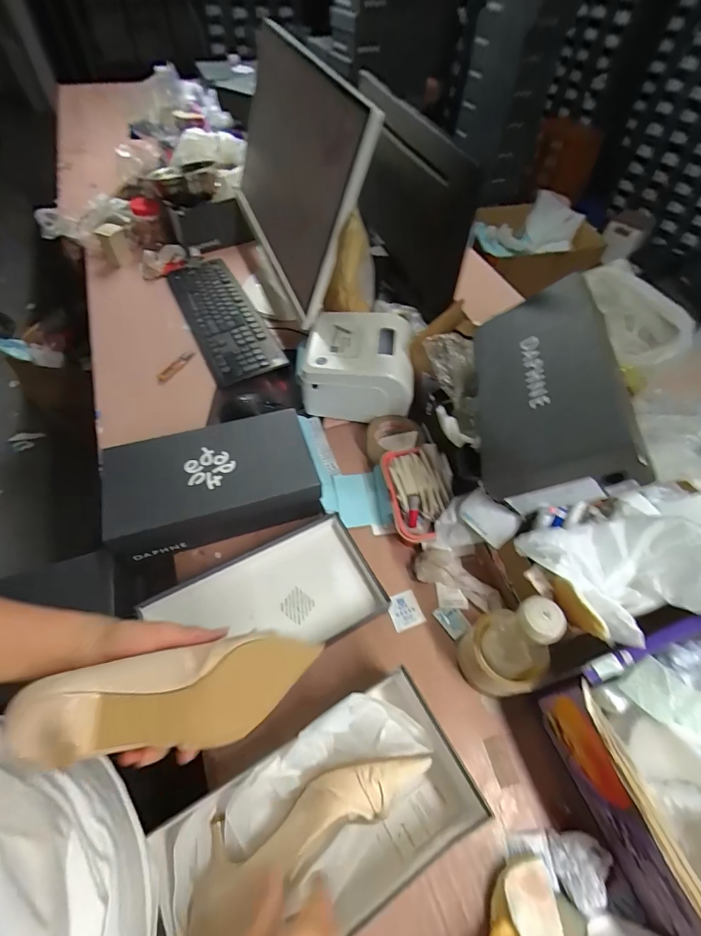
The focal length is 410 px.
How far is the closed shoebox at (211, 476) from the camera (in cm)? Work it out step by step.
Edges: (101, 515), (315, 467)
Real span ≈ 34.2 cm
Span in pixels = √((315 − 101)² + (515 − 467)²) = 219 px
Distance from the camera = focal length × real span ÷ span in pixels = 410 × 34.2 ÷ 219 = 64.0 cm
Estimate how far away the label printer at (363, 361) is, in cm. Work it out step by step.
Edges: (298, 367), (412, 367)
Real span ≈ 21.5 cm
Span in pixels = 412 − 298 = 114 px
Distance from the camera = focal length × real span ÷ span in pixels = 410 × 21.5 ÷ 114 = 77.3 cm
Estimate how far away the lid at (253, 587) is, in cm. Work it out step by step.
Edges: (137, 617), (340, 520)
Real span ≈ 31.4 cm
Span in pixels = √((340 − 137)² + (617 − 520)²) = 225 px
Distance from the camera = focal length × real span ÷ span in pixels = 410 × 31.4 ÷ 225 = 57.2 cm
